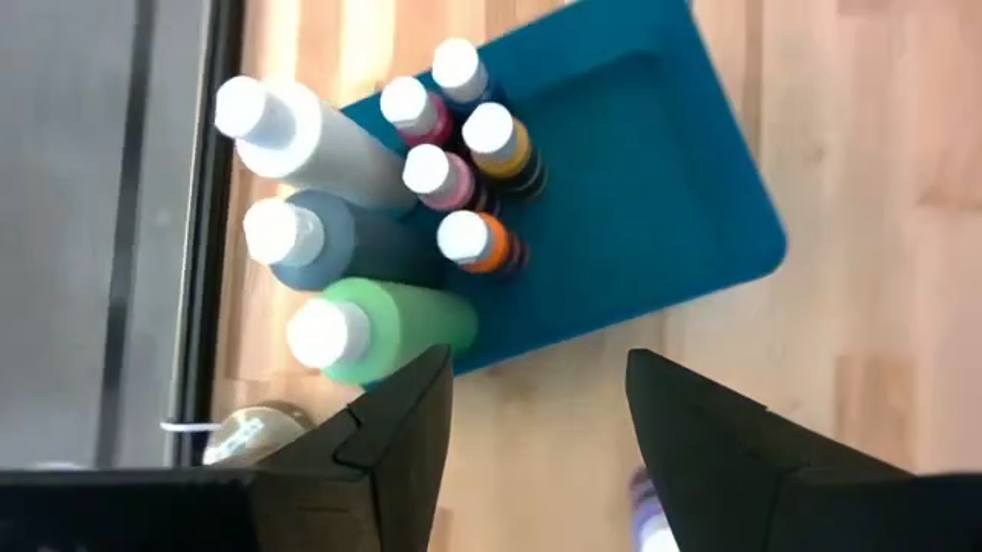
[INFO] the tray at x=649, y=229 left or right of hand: Right.
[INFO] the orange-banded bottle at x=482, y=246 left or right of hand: Left.
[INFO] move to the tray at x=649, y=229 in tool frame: 0.092 m right, 0.025 m down and 0.227 m forward.
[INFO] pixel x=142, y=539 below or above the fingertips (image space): Below.
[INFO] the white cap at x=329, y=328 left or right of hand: Left.
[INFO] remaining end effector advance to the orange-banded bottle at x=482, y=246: 0.146 m.
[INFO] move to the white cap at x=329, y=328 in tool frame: 0.077 m left, 0.031 m down and 0.083 m forward.
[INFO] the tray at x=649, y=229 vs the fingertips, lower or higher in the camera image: Higher.
